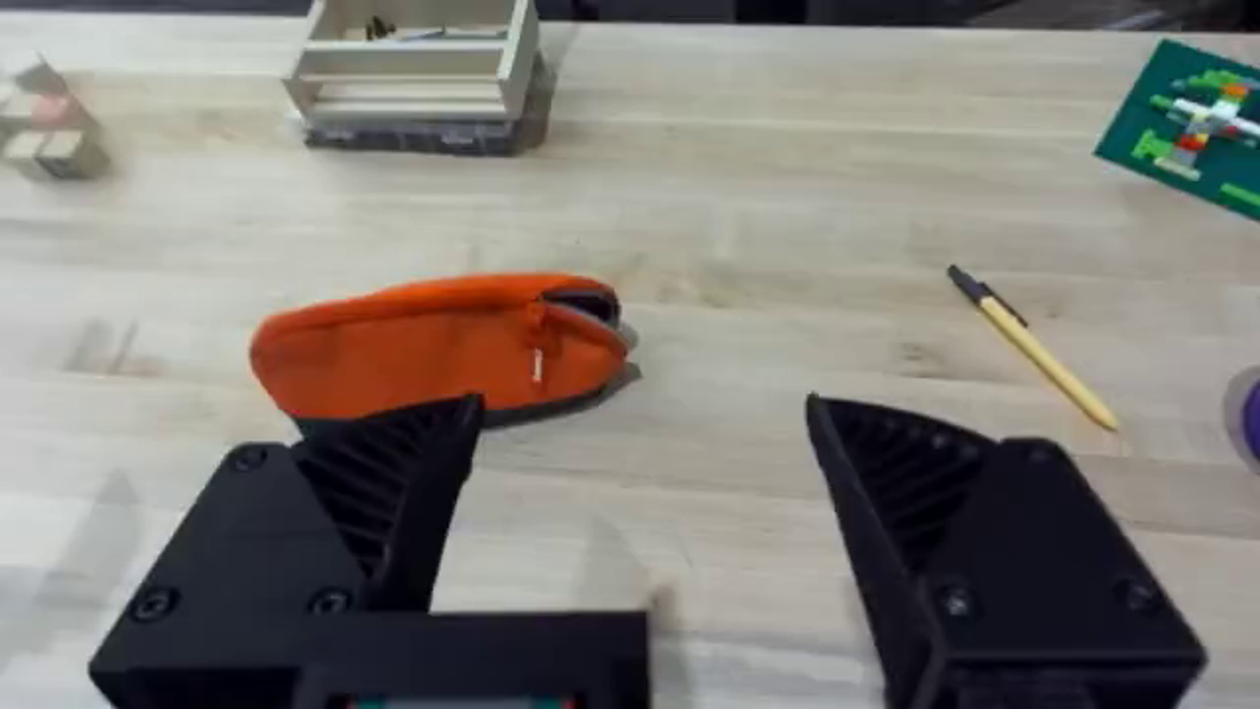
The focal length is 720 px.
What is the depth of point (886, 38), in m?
0.66
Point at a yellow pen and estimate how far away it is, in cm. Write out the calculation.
Position in the image: (977, 292)
Edge pixels: (952, 266), (1114, 428)
Size in pixels = √((1114 − 952)² + (428 − 266)²) = 229 px
Physical size ≈ 14.6 cm
Distance = focal length × physical size ÷ size in pixels = 720 × 14.6 ÷ 229 = 45.9 cm
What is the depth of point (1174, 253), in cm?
51.8
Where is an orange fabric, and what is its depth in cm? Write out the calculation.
Position in the image: (430, 341)
Edge pixels: (250, 356), (614, 335)
Size in pixels = √((614 − 250)² + (356 − 335)²) = 365 px
Physical size ≈ 22.2 cm
Distance = focal length × physical size ÷ size in pixels = 720 × 22.2 ÷ 365 = 43.8 cm
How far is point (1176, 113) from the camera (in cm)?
56.9
